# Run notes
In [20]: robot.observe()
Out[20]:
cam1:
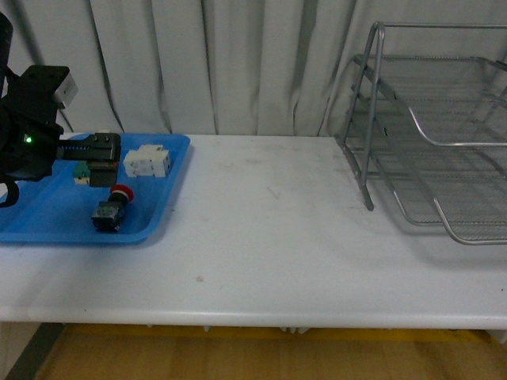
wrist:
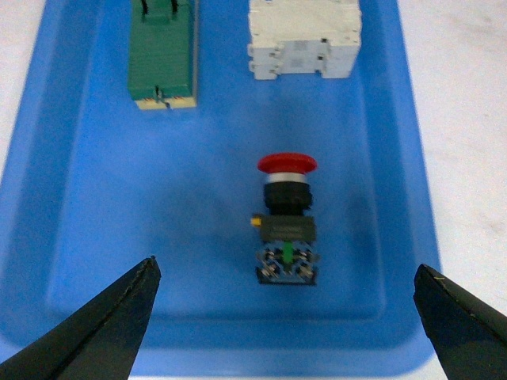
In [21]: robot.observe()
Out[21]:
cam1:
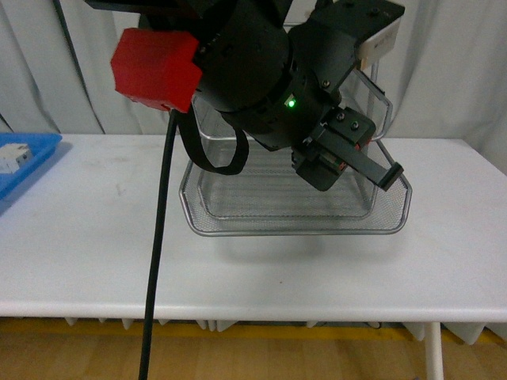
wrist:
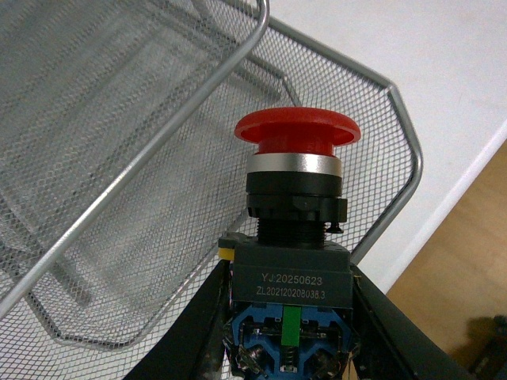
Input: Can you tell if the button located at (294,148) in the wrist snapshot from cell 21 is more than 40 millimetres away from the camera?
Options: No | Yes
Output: Yes
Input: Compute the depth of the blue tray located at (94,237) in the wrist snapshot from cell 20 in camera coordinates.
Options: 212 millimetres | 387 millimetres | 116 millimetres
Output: 212 millimetres
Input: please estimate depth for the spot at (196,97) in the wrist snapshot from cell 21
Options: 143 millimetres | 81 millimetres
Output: 143 millimetres
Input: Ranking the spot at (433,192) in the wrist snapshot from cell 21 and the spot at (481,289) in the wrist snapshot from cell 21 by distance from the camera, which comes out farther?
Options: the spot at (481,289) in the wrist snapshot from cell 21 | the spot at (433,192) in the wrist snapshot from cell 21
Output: the spot at (481,289) in the wrist snapshot from cell 21
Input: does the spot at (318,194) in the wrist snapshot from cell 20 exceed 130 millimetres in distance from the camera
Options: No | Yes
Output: Yes
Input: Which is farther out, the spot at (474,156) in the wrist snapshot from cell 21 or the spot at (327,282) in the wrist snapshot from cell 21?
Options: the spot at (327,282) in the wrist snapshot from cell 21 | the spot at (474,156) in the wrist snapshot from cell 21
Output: the spot at (474,156) in the wrist snapshot from cell 21
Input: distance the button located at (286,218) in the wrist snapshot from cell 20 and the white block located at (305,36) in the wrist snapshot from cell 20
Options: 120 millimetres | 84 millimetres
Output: 120 millimetres
